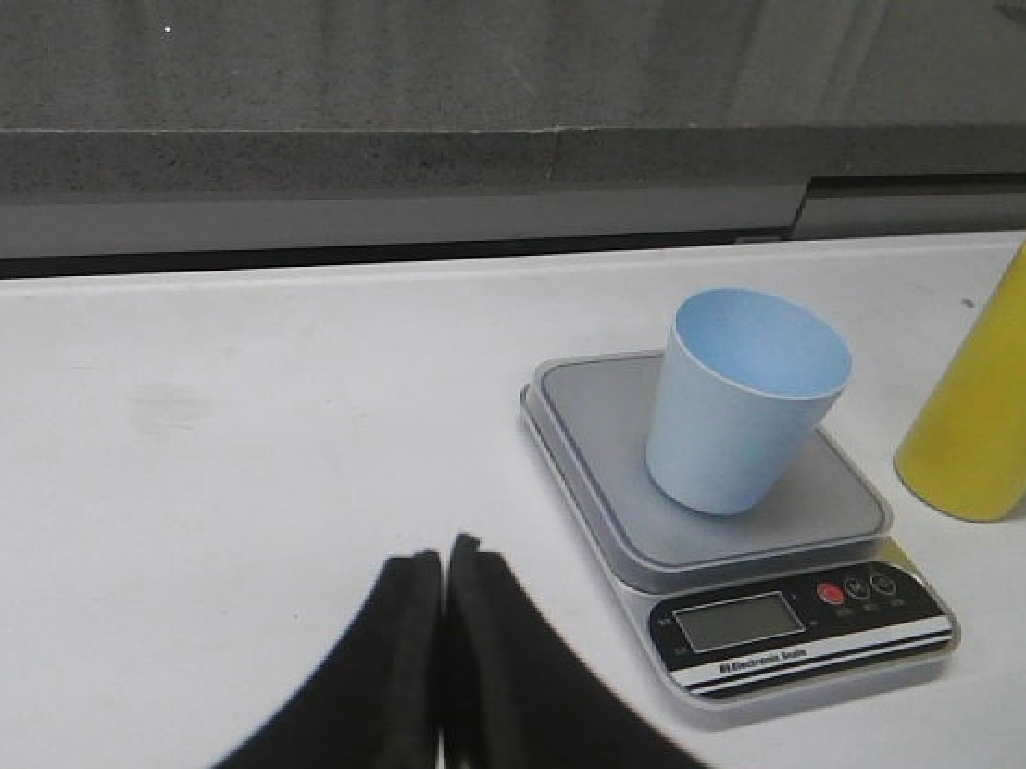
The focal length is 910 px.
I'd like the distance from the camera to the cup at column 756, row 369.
421 millimetres.
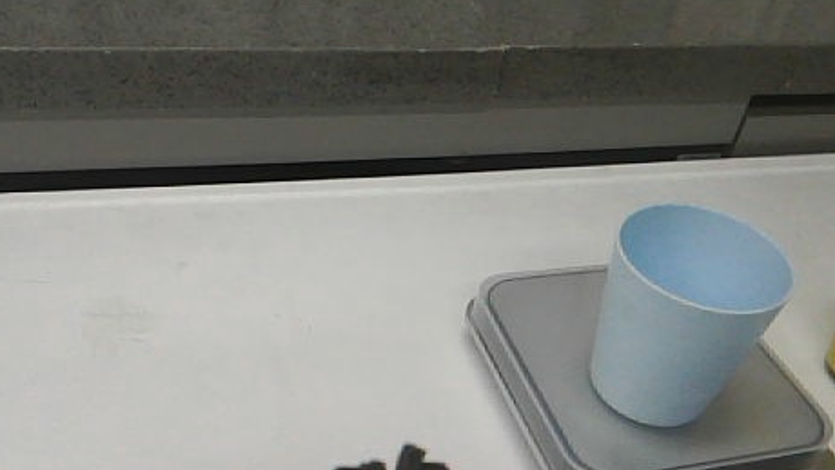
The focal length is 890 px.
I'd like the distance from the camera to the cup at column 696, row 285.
422 millimetres.
